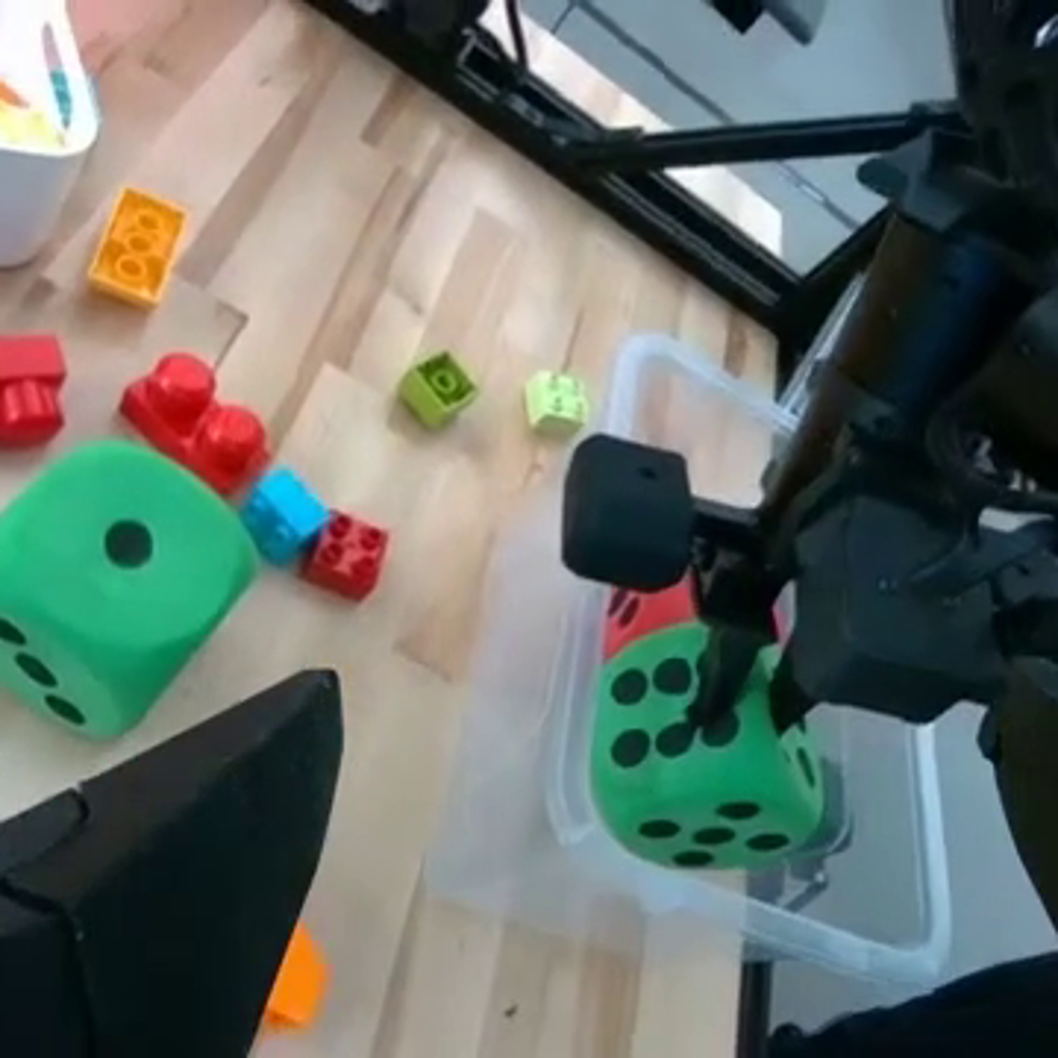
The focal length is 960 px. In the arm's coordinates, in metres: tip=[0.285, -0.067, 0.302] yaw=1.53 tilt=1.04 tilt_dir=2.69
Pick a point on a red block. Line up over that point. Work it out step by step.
Red block: at (345, 562)
Where the gripper would land: (103, 994)
Gap right in the picture ≈ 0.057 m
Gap up in the picture ≈ 0.185 m
Picture right, in the arm's axes = (cos(yaw), sin(yaw)) = (cos(1.53), sin(1.53)) = (0.041, 0.999)
Picture up, in the arm's axes = (-sin(yaw), cos(yaw)) = (-0.999, 0.041)
Move = gap right · picture right + gap up · picture up = 0.057 · (0.041, 0.999) + 0.185 · (-0.999, 0.041) = (-0.182, 0.065) m
Target = tip + move = (0.285, -0.067) + (-0.182, 0.065) = (0.103, -0.002) m
Distance to move = √((-0.182)² + 0.065²) = 0.193 m
Already lined up (within 0.02 m)? 0.193 ≥ 0.02, so no
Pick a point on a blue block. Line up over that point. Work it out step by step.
Blue block: at (286, 515)
Where the gripper would land: (103, 994)
Gap right in the picture ≈ 0.023 m
Gap up in the picture ≈ 0.192 m
Picture right, in the arm's axes = (cos(yaw), sin(yaw)) = (cos(1.53), sin(1.53)) = (0.041, 0.999)
Picture up, in the arm's axes = (-sin(yaw), cos(yaw)) = (-0.999, 0.041)
Move = gap right · picture right + gap up · picture up = 0.023 · (0.041, 0.999) + 0.192 · (-0.999, 0.041) = (-0.191, 0.031) m
Target = tip + move = (0.285, -0.067) + (-0.191, 0.031) = (0.094, -0.036) m
Distance to move = √((-0.191)² + 0.031²) = 0.193 m
Already lined up (within 0.02 m)? 0.193 ≥ 0.02, so no
